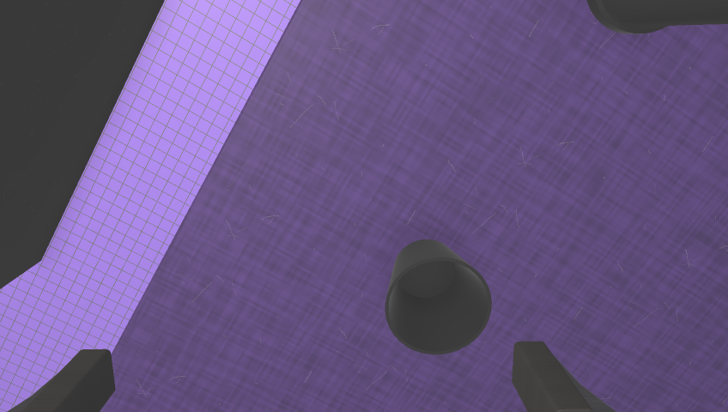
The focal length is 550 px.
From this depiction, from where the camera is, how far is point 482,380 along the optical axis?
1.890 feet

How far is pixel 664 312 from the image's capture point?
55.9 centimetres

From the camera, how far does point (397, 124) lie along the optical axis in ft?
1.641

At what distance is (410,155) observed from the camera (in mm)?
508

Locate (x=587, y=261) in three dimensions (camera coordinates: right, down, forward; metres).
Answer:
(0.219, 0.054, 0.542)

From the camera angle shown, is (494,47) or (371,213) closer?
(494,47)

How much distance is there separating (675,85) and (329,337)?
0.400m

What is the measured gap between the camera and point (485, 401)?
58.3 cm

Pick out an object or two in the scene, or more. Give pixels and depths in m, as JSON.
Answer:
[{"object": "cup", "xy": [436, 299], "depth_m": 0.539}]

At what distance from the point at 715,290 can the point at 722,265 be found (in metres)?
0.027

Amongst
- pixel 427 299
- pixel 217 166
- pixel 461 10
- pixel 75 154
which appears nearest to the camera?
pixel 461 10

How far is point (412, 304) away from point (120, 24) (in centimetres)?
70.8

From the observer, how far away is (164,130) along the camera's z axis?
1.111 meters

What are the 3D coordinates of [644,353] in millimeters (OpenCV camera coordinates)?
(289, 152, 572)

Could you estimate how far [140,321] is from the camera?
0.548 meters

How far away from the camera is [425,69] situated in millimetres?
487

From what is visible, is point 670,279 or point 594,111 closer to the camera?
point 594,111

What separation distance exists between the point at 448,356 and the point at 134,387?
1.061 feet
